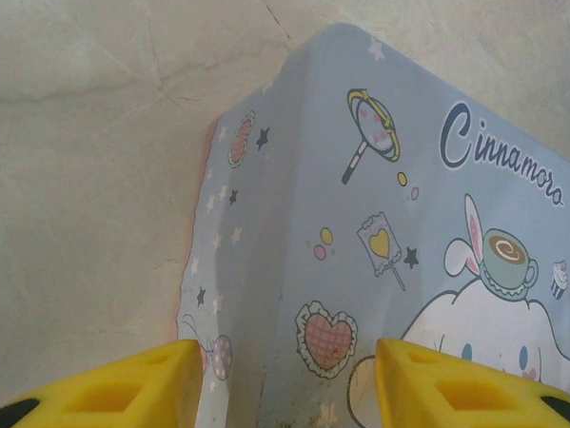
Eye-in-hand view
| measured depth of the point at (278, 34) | 17.5 cm |
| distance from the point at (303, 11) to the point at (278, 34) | 2.2 cm |
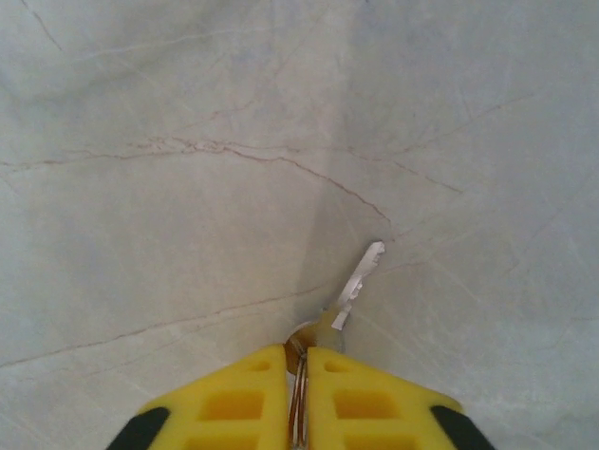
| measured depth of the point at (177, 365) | 10.0 cm |
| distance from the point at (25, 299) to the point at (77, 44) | 6.7 cm |
